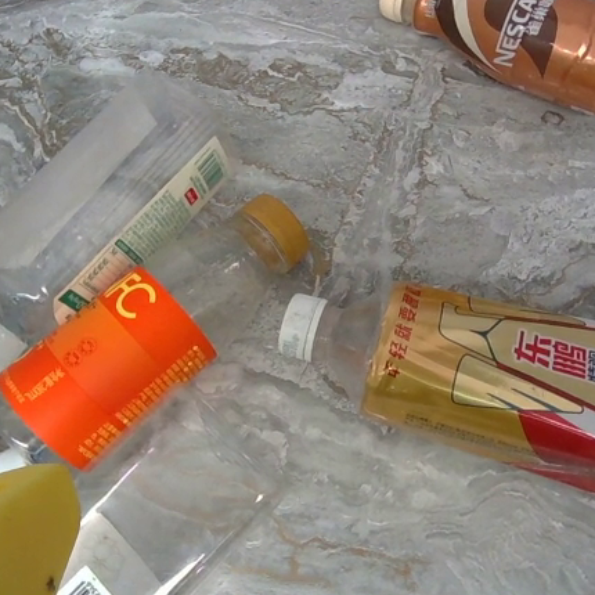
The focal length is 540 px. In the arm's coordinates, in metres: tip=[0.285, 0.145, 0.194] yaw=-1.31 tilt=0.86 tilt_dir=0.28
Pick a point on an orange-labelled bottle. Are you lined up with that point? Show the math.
Orange-labelled bottle: at (108, 364)
Spot straight below the gripper: (350, 509)
Error right in the image ≈ -0.099 m
Error up in the image ≈ 0.055 m
Image right, in the arm's axes = (cos(yaw), sin(yaw)) = (cos(-1.31), sin(-1.31)) = (0.258, -0.966)
Image up, in the arm's axes = (-sin(yaw), cos(yaw)) = (0.966, 0.258)
Move = error right × image right + error up × image up = -0.099 × (0.258, -0.966) + 0.055 × (0.966, 0.258) = (0.028, 0.110) m
New position = tip + move = (0.285, 0.145) + (0.028, 0.110) = (0.313, 0.255) m
Length of the move = √(0.028² + 0.110²) = 0.114 m
Lined up (within 0.02 m)? 0.114 ≥ 0.02, so no
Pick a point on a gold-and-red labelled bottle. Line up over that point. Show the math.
Gold-and-red labelled bottle: at (529, 378)
Spot straight below the gripper: (350, 509)
Error right in the image ≈ 0.072 m
Error up in the image ≈ 0.046 m
Image right, in the arm's axes = (cos(yaw), sin(yaw)) = (cos(-1.31), sin(-1.31)) = (0.258, -0.966)
Image up, in the arm's axes = (-sin(yaw), cos(yaw)) = (0.966, 0.258)
Move = error right × image right + error up × image up = 0.072 × (0.258, -0.966) + 0.046 × (0.966, 0.258) = (0.063, -0.058) m
New position = tip + move = (0.285, 0.145) + (0.063, -0.058) = (0.348, 0.087) m
Length of the move = √(0.063² + (-0.058)²) = 0.086 m
Already lined up (within 0.02 m)? 0.086 ≥ 0.02, so no
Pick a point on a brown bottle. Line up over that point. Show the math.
Brown bottle: at (522, 39)
Spot straight below the gripper: (350, 509)
Error right in the image ≈ 0.105 m
Error up in the image ≈ 0.245 m
Image right, in the arm's axes = (cos(yaw), sin(yaw)) = (cos(-1.31), sin(-1.31)) = (0.258, -0.966)
Image up, in the arm's axes = (-sin(yaw), cos(yaw)) = (0.966, 0.258)
Move = error right × image right + error up × image up = 0.105 × (0.258, -0.966) + 0.245 × (0.966, 0.258) = (0.264, -0.038) m
New position = tip + move = (0.285, 0.145) + (0.264, -0.038) = (0.549, 0.107) m
Length of the move = √(0.264² + (-0.038)²) = 0.267 m
Already lined up (within 0.02 m)? 0.267 ≥ 0.02, so no
